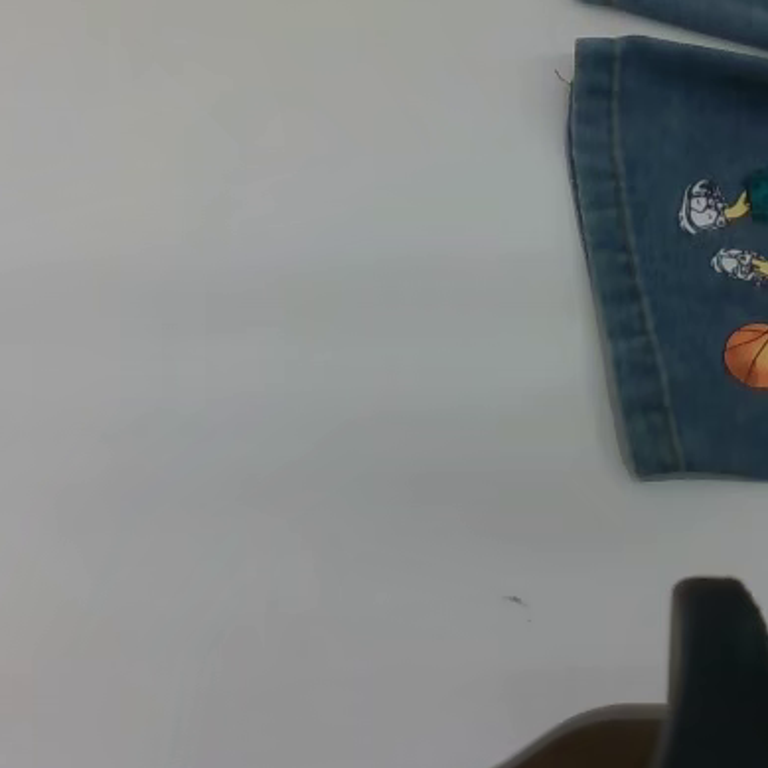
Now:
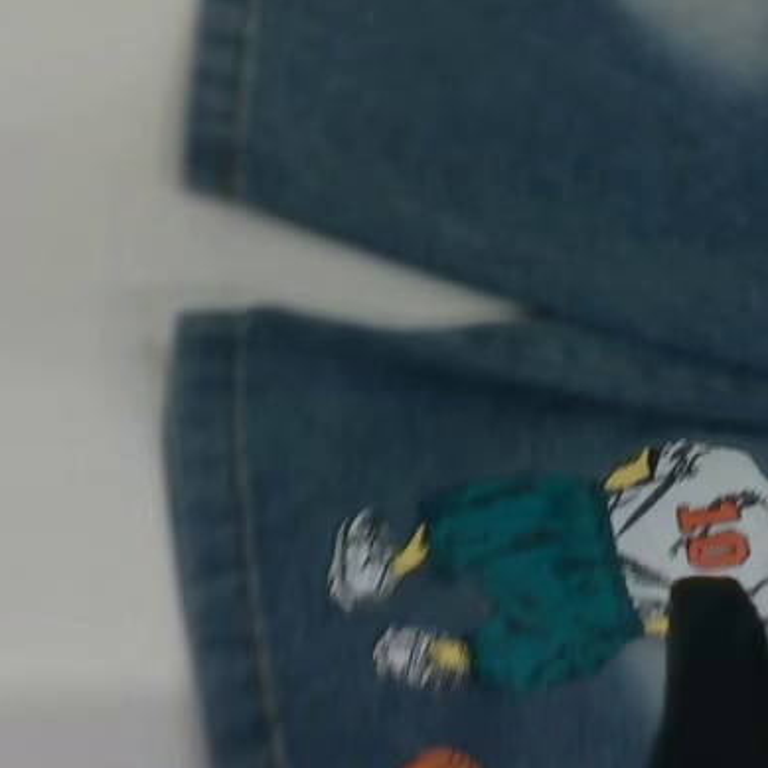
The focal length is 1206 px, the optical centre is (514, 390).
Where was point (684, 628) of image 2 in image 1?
on the gripper
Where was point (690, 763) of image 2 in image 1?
on the gripper
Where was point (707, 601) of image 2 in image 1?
on the gripper
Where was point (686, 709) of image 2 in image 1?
on the gripper
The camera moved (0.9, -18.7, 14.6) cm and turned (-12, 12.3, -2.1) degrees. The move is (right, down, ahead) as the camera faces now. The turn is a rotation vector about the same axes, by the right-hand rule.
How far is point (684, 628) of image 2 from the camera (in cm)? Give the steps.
Same point in image 1: it moves with the camera, so can't triangulate
Estimated depth ≈ 11.5 cm
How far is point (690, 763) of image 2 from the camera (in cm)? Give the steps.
Same point in image 1: it moves with the camera, so can't triangulate
Estimated depth ≈ 9.2 cm
